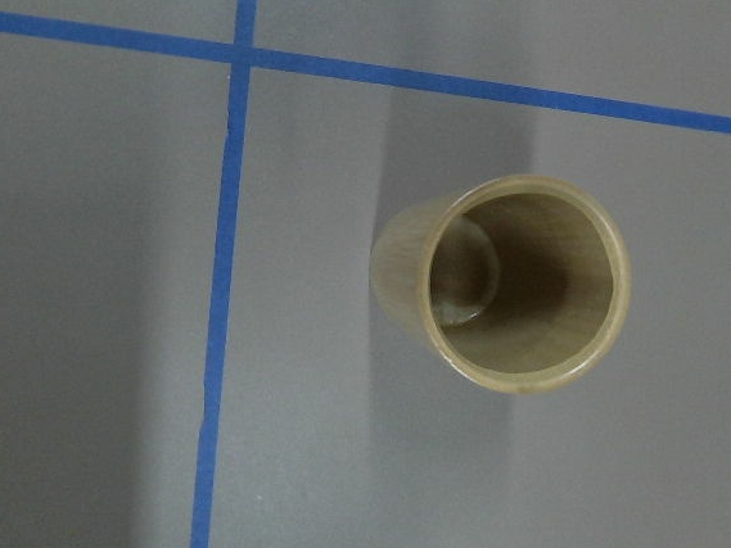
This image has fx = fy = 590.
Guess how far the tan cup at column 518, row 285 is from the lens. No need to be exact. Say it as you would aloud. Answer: thirty-one centimetres
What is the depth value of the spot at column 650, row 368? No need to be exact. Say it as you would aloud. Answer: thirty-seven centimetres
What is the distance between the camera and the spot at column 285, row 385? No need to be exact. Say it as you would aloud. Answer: thirty-four centimetres
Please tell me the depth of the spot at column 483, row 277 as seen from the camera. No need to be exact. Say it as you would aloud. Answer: thirty-four centimetres
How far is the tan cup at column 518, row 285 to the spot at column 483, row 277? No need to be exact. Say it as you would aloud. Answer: three centimetres
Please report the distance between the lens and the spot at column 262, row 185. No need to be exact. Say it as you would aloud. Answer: thirty-three centimetres
